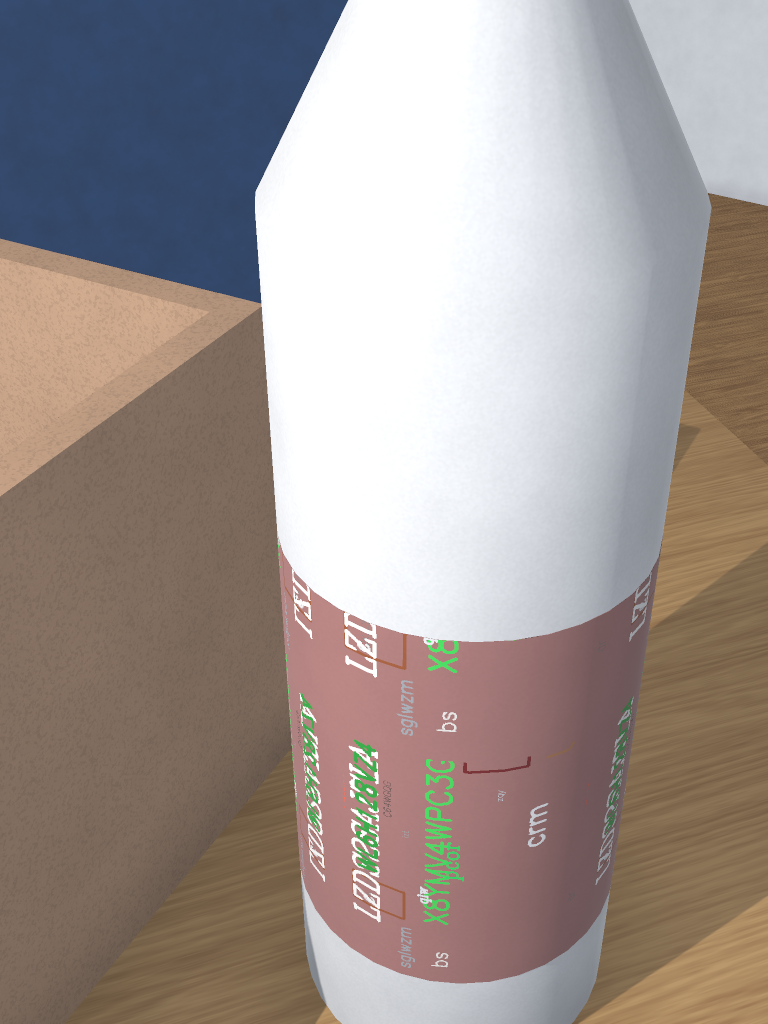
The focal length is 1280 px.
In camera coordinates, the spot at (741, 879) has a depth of 400 millimetres.
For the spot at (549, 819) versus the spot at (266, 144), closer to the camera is the spot at (549, 819).
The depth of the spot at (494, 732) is 274 millimetres.
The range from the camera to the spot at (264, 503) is 381 millimetres.
